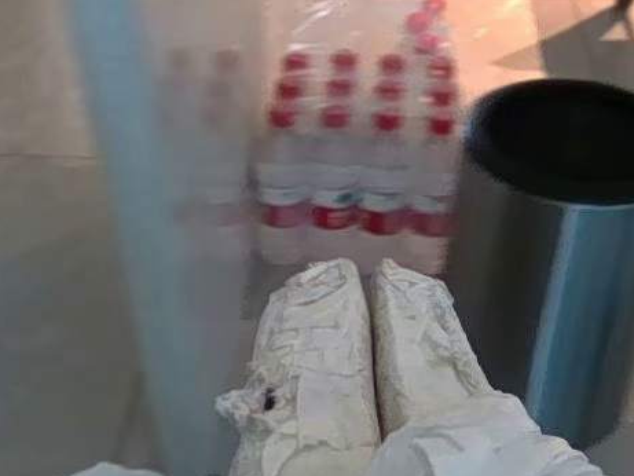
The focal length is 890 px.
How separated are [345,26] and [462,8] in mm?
643

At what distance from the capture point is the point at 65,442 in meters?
0.950

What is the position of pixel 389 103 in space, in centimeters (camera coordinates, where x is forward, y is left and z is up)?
(111.0, -8.6, 15.9)

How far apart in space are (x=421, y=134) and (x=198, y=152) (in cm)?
33.9

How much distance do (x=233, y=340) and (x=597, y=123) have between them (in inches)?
17.96

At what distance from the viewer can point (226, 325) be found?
0.986m

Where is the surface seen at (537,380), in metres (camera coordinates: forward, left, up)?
(0.874, -0.216, -0.142)

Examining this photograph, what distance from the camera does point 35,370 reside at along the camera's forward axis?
1040mm

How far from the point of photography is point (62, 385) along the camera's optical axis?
1.020m

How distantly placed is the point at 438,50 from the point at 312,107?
0.704 feet

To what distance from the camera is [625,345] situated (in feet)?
2.861

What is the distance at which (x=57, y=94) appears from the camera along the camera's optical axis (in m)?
1.573

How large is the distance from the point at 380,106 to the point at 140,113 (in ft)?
1.651

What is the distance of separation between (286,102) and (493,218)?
0.388 meters

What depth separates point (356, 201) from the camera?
112.0 cm

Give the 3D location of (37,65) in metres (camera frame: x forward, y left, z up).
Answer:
(1.659, 0.515, 0.312)

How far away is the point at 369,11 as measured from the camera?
1.289 metres

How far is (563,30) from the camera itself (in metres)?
1.748
